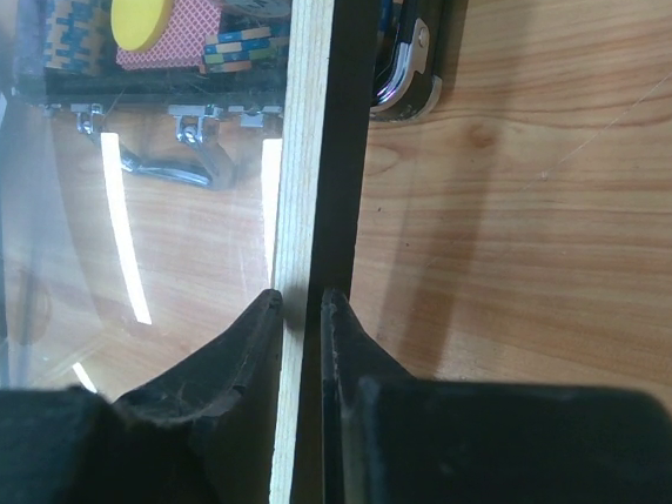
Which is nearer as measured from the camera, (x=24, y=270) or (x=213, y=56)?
(x=213, y=56)

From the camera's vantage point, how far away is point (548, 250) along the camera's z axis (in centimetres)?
15.6

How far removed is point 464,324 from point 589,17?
101mm

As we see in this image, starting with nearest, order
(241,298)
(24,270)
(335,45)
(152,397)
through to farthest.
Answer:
(152,397), (335,45), (241,298), (24,270)

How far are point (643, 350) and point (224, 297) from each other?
6.82 inches

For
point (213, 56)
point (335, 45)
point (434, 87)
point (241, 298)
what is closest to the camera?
point (335, 45)

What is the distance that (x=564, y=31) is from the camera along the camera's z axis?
152mm

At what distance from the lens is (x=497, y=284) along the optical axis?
6.50 inches

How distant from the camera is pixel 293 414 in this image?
0.504 ft

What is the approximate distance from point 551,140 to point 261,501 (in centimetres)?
12.8

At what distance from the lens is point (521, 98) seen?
160 millimetres

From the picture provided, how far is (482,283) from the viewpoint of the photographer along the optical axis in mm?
168

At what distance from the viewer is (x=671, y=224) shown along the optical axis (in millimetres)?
137

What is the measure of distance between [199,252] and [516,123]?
0.167 meters

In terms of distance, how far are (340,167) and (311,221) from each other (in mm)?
18

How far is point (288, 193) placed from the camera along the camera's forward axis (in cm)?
14.3

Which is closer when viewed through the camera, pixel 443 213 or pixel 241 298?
pixel 443 213

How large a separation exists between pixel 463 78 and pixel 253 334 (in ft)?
0.387

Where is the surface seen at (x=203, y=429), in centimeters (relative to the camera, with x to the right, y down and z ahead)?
(-1.5, 2.0, 5.7)

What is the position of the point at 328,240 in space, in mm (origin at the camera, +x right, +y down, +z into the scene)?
(-2, -3, 146)

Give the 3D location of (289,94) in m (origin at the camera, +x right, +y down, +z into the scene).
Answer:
(-0.013, -0.044, 0.141)

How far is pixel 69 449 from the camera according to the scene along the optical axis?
0.113 feet

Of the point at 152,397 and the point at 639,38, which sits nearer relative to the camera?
the point at 152,397
